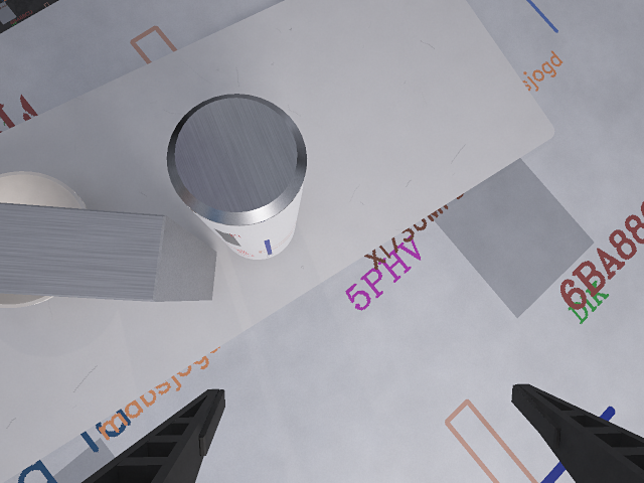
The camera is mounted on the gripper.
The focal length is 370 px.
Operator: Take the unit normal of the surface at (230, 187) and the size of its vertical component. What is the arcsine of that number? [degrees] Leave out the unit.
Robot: 90
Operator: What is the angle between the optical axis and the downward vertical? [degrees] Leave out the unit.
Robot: 11
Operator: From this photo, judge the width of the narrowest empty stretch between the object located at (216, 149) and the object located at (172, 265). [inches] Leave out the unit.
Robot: 0.3
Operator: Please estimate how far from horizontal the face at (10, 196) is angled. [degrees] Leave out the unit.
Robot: 54
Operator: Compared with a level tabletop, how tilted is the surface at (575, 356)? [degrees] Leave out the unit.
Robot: 0
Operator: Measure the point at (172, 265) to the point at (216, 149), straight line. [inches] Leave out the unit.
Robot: 2.2
